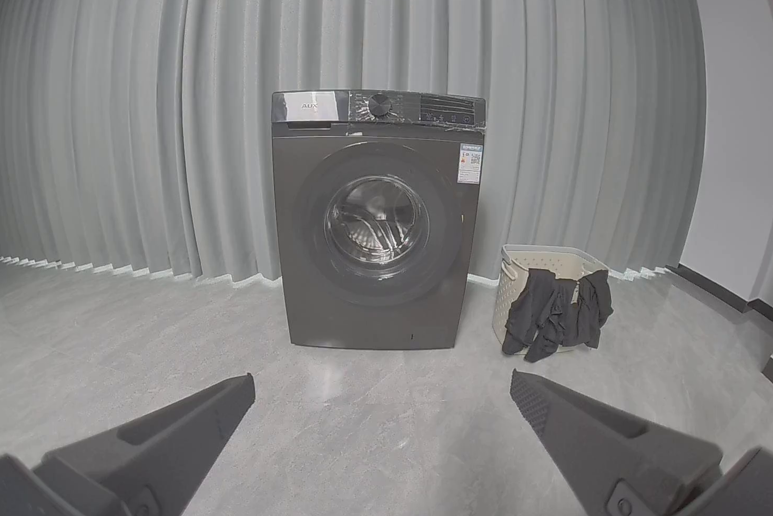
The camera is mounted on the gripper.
true width of the machine near x=378, y=175: 587 mm
Euclidean distance the dark garment near x=592, y=307 to the basket near x=568, y=262: 290 mm
nearest to cam (the dark garment near x=592, y=307|the basket): The dark garment
